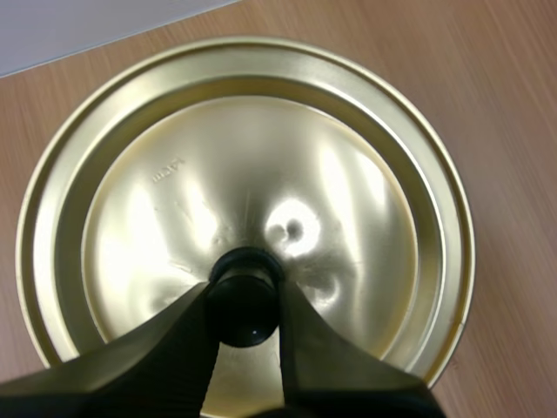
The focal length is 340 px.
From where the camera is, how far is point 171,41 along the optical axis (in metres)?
0.27

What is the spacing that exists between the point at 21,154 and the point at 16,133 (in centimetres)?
1.8

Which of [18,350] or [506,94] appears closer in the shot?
[18,350]

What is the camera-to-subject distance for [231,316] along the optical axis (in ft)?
0.36

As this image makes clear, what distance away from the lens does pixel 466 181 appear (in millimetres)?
261

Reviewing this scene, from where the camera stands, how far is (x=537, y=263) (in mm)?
253

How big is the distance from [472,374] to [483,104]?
0.678ft

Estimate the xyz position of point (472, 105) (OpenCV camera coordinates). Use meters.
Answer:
(0.150, -0.082, 0.269)

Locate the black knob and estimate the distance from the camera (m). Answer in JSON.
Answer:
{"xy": [245, 293], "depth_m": 0.110}

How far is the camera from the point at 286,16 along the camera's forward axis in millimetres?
277

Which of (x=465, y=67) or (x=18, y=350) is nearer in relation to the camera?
(x=18, y=350)

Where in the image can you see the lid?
(348, 173)

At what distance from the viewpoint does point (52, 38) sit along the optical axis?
259 mm

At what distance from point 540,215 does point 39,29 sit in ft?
1.35

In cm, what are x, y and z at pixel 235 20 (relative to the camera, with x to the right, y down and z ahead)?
(-4.0, -15.4, 27.6)

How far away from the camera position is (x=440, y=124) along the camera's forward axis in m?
0.27

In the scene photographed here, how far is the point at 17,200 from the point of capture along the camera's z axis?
0.838 feet

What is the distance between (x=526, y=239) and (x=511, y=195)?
0.116ft
